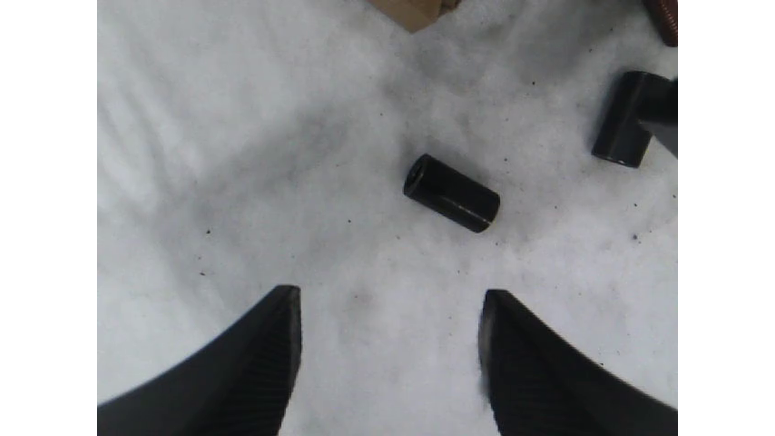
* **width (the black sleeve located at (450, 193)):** 0.017 meters
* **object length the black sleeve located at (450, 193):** 0.035 meters
